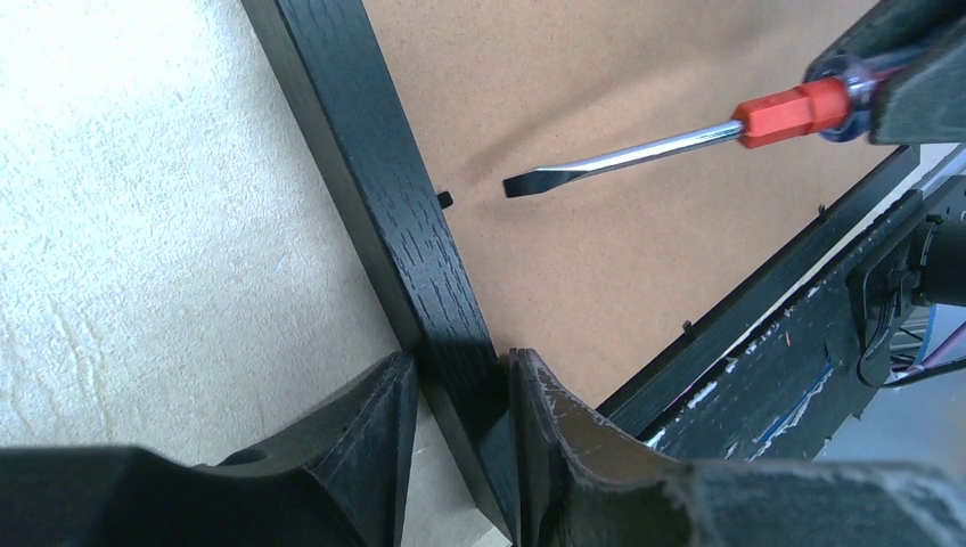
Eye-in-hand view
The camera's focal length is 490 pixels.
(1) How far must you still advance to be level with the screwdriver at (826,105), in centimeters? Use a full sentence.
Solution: Projected onto the approach axis, the distance from the fingertips to the screwdriver at (826,105) comes to 2.4 centimeters.
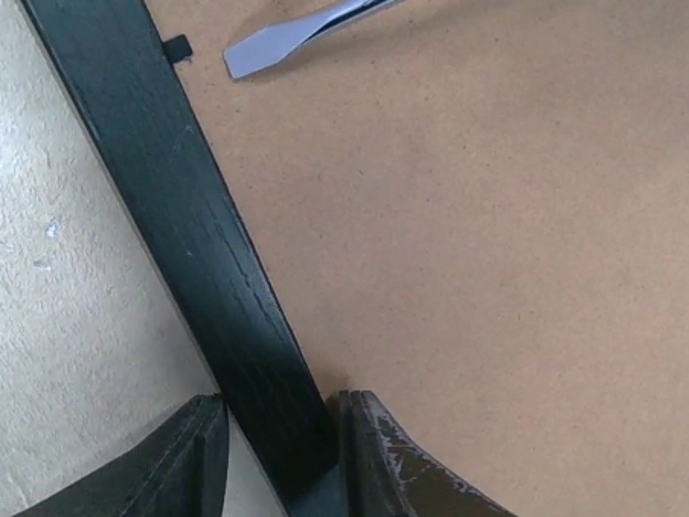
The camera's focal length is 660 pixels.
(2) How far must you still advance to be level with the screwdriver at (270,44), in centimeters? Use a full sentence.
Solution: Projected onto the approach axis, the distance from the fingertips to the screwdriver at (270,44) comes to 4.2 centimeters.
